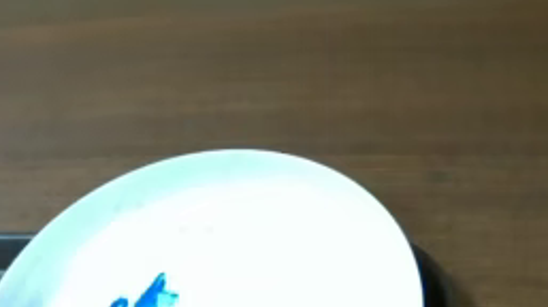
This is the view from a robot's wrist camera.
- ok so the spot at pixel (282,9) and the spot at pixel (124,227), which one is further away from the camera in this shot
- The spot at pixel (282,9).
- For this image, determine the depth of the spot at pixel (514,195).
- Roughly 0.359 metres.
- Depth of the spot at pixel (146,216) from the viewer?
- Roughly 0.341 metres.
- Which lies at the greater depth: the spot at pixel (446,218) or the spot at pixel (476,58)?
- The spot at pixel (476,58).
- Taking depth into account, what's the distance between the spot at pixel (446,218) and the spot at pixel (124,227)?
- Roughly 0.161 metres.
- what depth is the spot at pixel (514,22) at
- Roughly 0.518 metres.
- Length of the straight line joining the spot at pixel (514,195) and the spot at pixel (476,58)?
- Roughly 0.154 metres.
